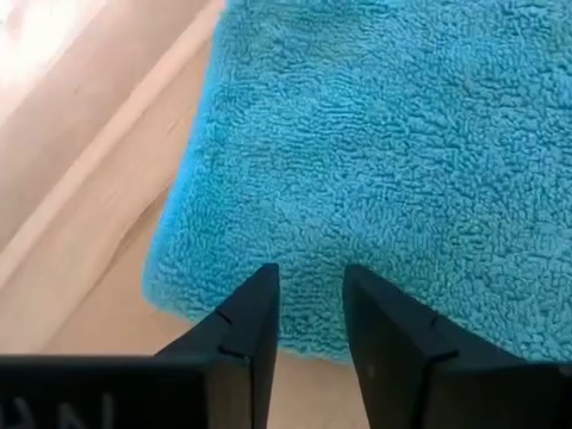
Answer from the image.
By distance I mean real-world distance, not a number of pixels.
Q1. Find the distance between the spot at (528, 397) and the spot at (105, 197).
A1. 14.8 centimeters.

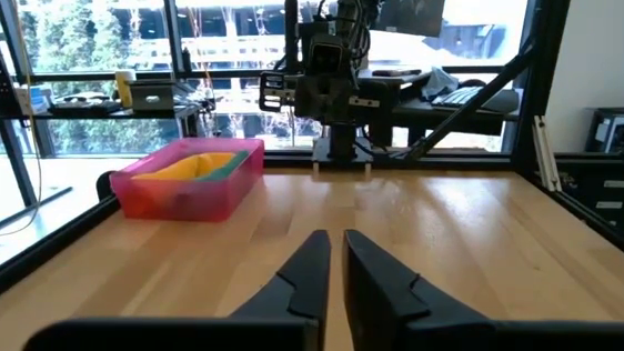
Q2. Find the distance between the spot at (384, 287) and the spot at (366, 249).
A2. 1.9 centimeters.

